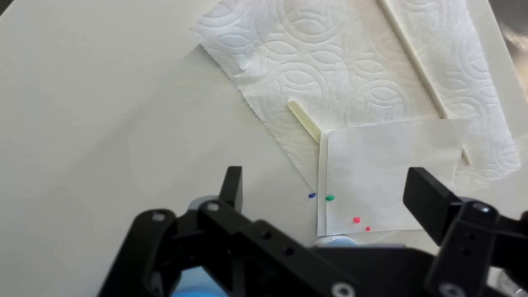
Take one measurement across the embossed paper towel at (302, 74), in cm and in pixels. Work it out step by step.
Physical size ≈ 12.5 cm
Endpoints: (250, 106), (388, 24)
Size in pixels = sqrt((388 - 250)^2 + (106 - 24)^2) = 161 px
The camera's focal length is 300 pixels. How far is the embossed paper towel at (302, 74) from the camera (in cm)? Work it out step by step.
Distance = focal length * physical size / size in pixels = 300 * 12.5 / 161 = 23.3 cm
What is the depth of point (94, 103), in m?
0.250
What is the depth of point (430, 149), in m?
0.279
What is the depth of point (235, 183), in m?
0.140
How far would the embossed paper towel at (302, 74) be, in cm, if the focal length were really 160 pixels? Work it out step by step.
Distance = focal length * physical size / size in pixels = 160 * 12.5 / 161 = 12.4 cm
